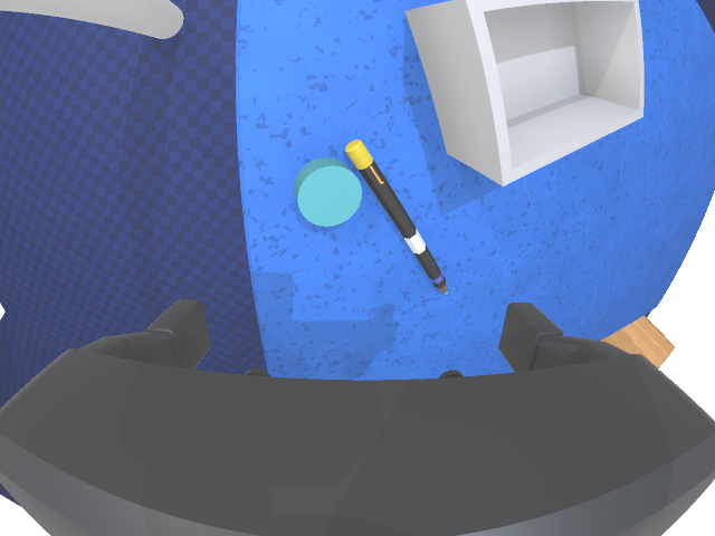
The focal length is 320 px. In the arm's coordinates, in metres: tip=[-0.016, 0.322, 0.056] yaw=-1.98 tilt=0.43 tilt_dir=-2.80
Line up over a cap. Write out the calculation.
Cap: at (327, 192)
Where the gripper would land: (310, 220)
Gap right in the image ≈ 0.009 m
Gap up in the image ≈ 0.015 m
Image right, in the arm's axes = (cos(yaw), sin(yaw)) = (cos(-1.98), sin(-1.98)) = (-0.398, -0.917)
Image up, in the arm's axes = (-sin(yaw), cos(yaw)) = (0.917, -0.398)
Move = gap right × image right + gap up × image up = 0.009 × (-0.398, -0.917) + 0.015 × (0.917, -0.398) = (0.010, -0.014) m
Target = tip + move = (-0.016, 0.322) + (0.010, -0.014) = (-0.006, 0.308) m
Length of the move = √(0.010² + (-0.014)²) = 0.017 m
Lined up to begin with (within 0.02 m)? 0.017 < 0.02, so yes
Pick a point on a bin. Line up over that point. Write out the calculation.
Bin: at (542, 74)
Where the gripper would land: (310, 220)
Gap right in the image ≈ 0.153 m
Gap up in the image ≈ 0.086 m
Image right, in the arm's axes = (cos(yaw), sin(yaw)) = (cos(-1.98), sin(-1.98)) = (-0.398, -0.917)
Image up, in the arm's axes = (-sin(yaw), cos(yaw)) = (0.917, -0.398)
Move = gap right × image right + gap up × image up = 0.153 × (-0.398, -0.917) + 0.086 × (0.917, -0.398) = (0.018, -0.175) m
Target = tip + move = (-0.016, 0.322) + (0.018, -0.175) = (0.002, 0.147) m
Length of the move = √(0.018² + (-0.175)²) = 0.176 m
Lined up to begin with (within 0.02 m)? 0.176 ≥ 0.02, so no
